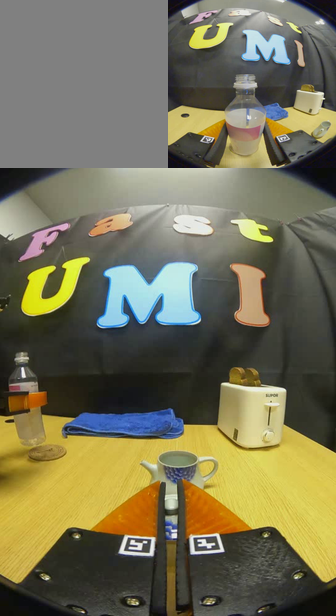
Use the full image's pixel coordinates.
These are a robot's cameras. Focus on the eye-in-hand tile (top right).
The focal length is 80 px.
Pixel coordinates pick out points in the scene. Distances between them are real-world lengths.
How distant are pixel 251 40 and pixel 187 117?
2.331ft

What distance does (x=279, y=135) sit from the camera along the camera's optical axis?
68mm

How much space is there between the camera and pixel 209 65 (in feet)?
1.363

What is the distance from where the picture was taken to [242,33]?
0.447 meters

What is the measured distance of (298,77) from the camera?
0.583 m

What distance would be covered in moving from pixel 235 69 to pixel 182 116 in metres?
0.487

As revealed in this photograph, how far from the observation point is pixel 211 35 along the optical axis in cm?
40.0

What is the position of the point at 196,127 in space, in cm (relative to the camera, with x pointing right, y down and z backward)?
(-25.2, 23.6, -22.2)

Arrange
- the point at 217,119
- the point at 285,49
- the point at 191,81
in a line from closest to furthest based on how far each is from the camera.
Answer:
the point at 217,119 → the point at 191,81 → the point at 285,49

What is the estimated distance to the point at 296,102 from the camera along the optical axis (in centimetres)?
51.7

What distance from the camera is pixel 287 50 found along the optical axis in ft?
1.756

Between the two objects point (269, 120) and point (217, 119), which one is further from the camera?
point (217, 119)

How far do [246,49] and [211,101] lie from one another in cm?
46.5

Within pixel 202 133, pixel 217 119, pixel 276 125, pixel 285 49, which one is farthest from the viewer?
pixel 285 49

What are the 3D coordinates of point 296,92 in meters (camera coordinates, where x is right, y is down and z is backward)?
(0.362, 0.074, -0.531)

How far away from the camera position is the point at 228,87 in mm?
455

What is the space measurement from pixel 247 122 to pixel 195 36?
2.359ft

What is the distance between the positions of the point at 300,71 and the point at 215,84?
0.717 metres

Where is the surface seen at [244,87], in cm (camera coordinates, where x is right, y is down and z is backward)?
(-1.0, 0.5, -9.7)

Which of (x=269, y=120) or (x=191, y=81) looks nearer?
(x=269, y=120)

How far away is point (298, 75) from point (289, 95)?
0.723ft

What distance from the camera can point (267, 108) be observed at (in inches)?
18.88

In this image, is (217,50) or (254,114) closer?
(254,114)
